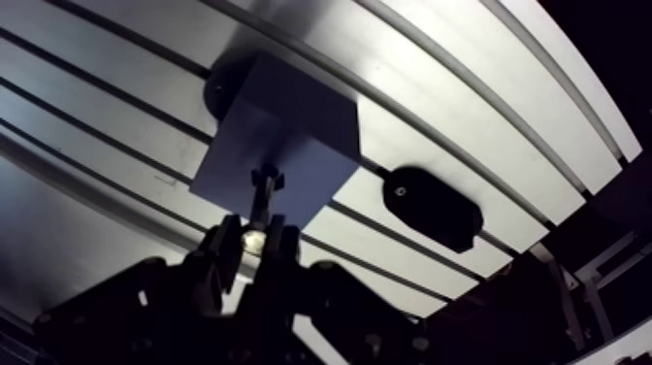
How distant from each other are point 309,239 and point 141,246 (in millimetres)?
175

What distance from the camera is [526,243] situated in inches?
13.17

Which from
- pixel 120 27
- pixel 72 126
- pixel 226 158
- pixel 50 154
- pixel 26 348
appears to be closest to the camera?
pixel 226 158

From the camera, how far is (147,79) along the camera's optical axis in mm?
240

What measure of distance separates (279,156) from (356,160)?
0.041 metres

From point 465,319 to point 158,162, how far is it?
2455 millimetres

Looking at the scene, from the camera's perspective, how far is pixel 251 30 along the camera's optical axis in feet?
0.714

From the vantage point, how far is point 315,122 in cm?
19.9

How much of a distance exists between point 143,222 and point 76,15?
0.673ft

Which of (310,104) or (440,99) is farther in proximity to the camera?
(440,99)

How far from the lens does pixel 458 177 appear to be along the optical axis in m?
0.286

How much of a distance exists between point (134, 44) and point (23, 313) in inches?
25.02

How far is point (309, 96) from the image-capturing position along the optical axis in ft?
0.707

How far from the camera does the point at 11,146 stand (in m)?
0.282

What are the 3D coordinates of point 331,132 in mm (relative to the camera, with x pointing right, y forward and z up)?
(5, 201, 33)

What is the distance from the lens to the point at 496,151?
26.7 centimetres

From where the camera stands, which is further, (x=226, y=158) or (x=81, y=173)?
(x=81, y=173)

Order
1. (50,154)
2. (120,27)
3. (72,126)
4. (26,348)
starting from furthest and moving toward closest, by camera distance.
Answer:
1. (26,348)
2. (50,154)
3. (72,126)
4. (120,27)

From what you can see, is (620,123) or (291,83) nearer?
(291,83)

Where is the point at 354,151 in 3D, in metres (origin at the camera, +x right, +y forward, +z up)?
(0.018, 0.202, 0.022)

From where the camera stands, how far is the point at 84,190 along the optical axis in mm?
313

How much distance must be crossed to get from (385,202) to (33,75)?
1.048 ft

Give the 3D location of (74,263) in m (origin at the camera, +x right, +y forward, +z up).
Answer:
(-0.309, 0.383, -0.088)
